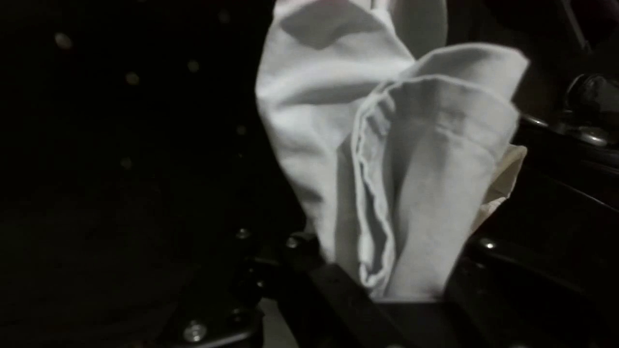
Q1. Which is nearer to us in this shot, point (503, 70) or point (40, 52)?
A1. point (503, 70)

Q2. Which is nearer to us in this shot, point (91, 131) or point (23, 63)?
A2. point (23, 63)

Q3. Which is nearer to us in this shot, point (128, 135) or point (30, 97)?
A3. point (30, 97)

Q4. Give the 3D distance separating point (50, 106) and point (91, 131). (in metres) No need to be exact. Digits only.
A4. 0.02

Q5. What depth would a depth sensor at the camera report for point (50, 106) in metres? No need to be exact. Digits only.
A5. 0.17

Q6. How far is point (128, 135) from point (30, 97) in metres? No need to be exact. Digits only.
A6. 0.04

